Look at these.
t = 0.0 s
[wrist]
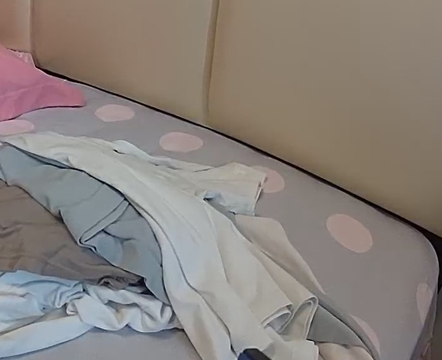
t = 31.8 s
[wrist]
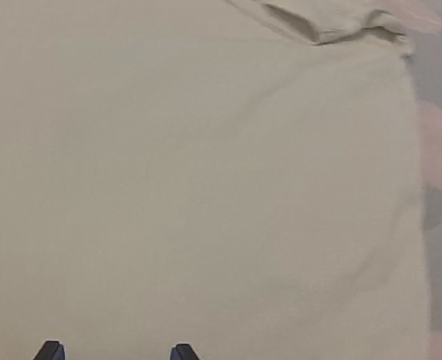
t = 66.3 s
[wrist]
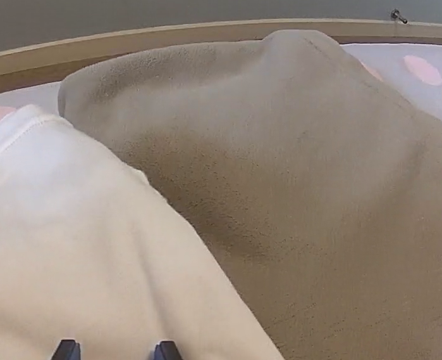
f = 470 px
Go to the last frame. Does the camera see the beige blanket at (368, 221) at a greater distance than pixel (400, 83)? No
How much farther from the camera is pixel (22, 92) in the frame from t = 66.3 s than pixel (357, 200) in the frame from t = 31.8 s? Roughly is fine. 23 centimetres
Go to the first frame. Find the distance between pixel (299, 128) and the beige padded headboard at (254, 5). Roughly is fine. About 20 centimetres
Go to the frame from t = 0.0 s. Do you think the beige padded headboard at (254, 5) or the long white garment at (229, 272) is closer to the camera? The long white garment
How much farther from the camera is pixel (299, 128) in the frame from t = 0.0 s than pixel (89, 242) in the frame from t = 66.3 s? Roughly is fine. 56 centimetres
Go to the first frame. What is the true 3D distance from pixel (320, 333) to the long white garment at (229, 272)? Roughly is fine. About 11 centimetres
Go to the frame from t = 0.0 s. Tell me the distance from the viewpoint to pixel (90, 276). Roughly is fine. About 40 centimetres
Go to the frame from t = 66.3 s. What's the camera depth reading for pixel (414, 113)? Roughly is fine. About 39 centimetres
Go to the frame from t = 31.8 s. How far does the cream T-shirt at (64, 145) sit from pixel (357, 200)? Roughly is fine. About 14 centimetres
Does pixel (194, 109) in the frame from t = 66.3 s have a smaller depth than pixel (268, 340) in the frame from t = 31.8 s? No
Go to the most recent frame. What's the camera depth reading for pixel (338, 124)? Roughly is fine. About 34 centimetres
